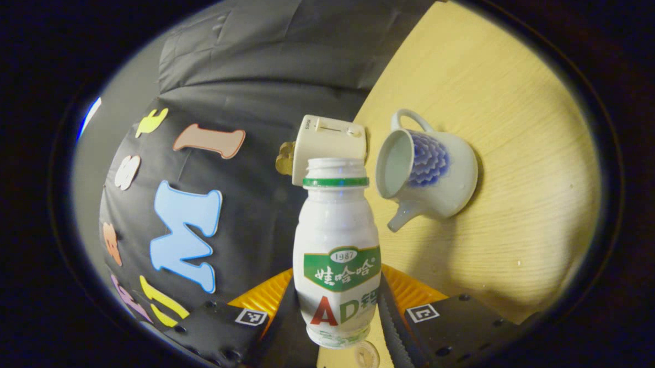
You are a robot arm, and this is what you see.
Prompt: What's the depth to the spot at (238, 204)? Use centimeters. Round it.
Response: The depth is 51cm.

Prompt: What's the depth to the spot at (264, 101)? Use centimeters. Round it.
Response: The depth is 67cm.

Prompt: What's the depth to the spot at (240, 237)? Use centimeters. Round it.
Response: The depth is 47cm.

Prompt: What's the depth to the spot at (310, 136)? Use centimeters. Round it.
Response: The depth is 38cm.

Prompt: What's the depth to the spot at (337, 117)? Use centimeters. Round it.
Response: The depth is 71cm.

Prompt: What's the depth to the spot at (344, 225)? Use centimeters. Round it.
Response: The depth is 9cm.

